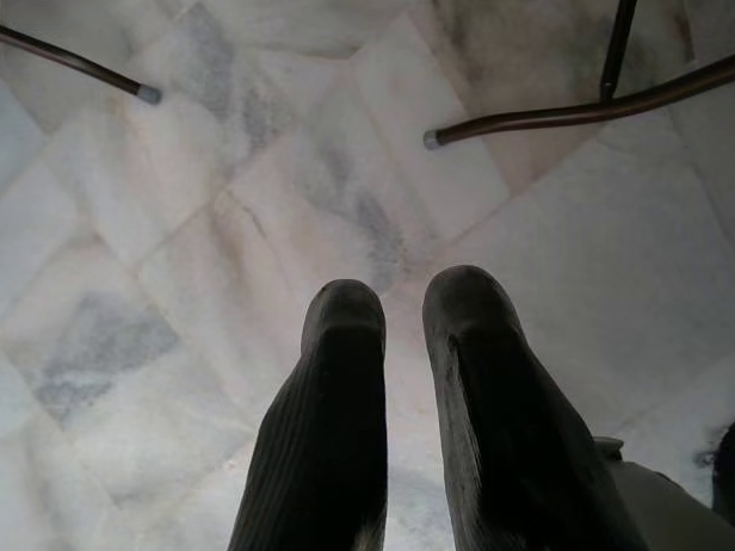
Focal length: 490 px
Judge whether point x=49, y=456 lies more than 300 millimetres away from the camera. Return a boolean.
true
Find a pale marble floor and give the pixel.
x=226, y=172
